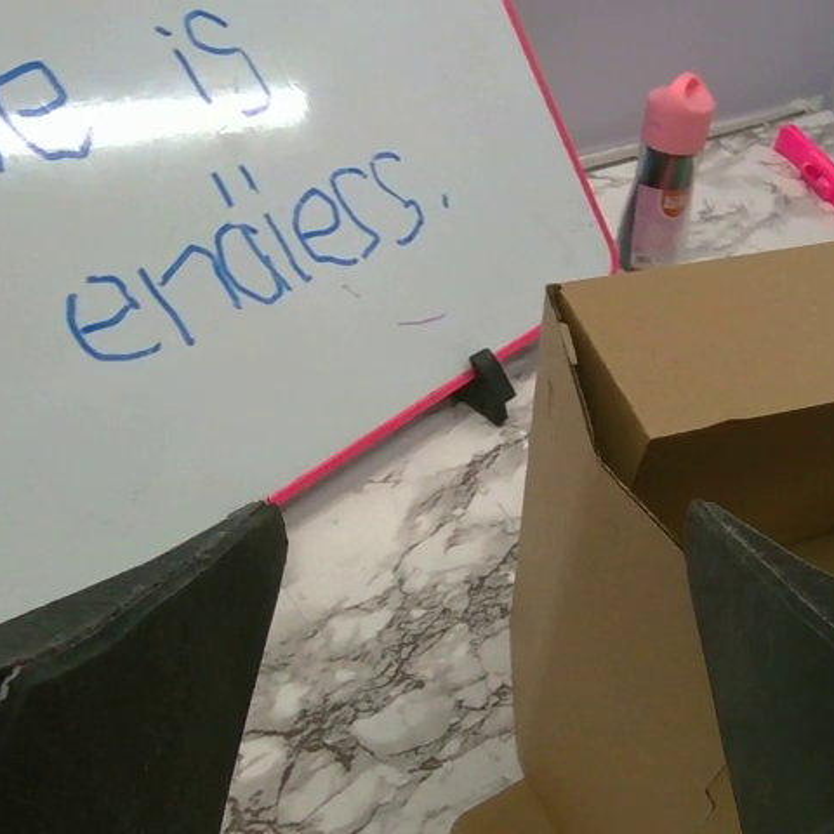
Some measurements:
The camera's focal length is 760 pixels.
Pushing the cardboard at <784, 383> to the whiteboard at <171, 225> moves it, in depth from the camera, farther
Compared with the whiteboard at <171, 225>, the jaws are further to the right in the image.
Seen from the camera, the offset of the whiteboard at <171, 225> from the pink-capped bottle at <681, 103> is 0.248 m left, 0.110 m down and 0.134 m back.
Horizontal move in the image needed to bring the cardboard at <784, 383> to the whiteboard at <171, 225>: left.
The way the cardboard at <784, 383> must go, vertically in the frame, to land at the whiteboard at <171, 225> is up.
